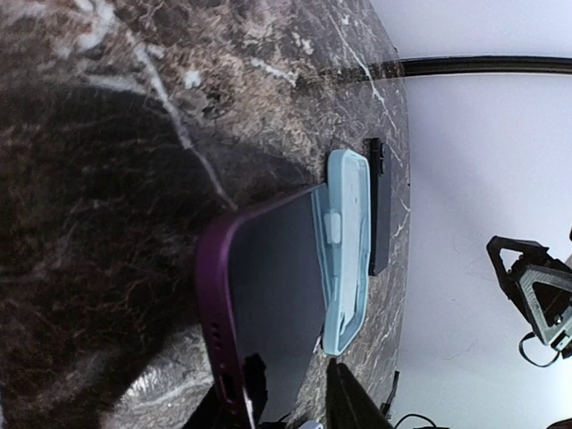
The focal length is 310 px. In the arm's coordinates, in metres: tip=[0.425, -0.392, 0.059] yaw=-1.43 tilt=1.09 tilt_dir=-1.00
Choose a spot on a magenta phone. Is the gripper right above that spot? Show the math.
Magenta phone: pixel (237, 274)
Going straight down, the gripper lands at: (204, 351)
Error right in the image ≈ -0.033 m, after correcting for the viewing angle (in raw pixels, the point is right of the landing spot)
Error up in the image ≈ 0.044 m
Image right, in the arm's axes = (cos(yaw), sin(yaw)) = (cos(-1.43), sin(-1.43)) = (0.140, -0.990)
Image up, in the arm's axes = (-sin(yaw), cos(yaw)) = (0.990, 0.140)
Move = error right × image right + error up × image up = -0.033 × (0.140, -0.990) + 0.044 × (0.990, 0.140) = (0.039, 0.039) m
Target = tip + move = (0.425, -0.392) + (0.039, 0.039) = (0.464, -0.353) m
Length of the move = √(0.039² + 0.039²) = 0.055 m
Lined up (within 0.02 m)? 0.055 ≥ 0.02, so no
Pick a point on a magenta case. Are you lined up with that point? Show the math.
Magenta case: pixel (213, 249)
Going straight down, the gripper lands at: (204, 351)
Error right in the image ≈ -0.037 m, after correcting for the viewing angle (in raw pixels, the point is right of the landing spot)
Error up in the image ≈ 0.049 m
Image right, in the arm's axes = (cos(yaw), sin(yaw)) = (cos(-1.43), sin(-1.43)) = (0.140, -0.990)
Image up, in the arm's axes = (-sin(yaw), cos(yaw)) = (0.990, 0.140)
Move = error right × image right + error up × image up = -0.037 × (0.140, -0.990) + 0.049 × (0.990, 0.140) = (0.043, 0.043) m
Target = tip + move = (0.425, -0.392) + (0.043, 0.043) = (0.468, -0.349) m
Length of the move = √(0.043² + 0.043²) = 0.061 m
Lined up (within 0.02 m)? 0.061 ≥ 0.02, so no
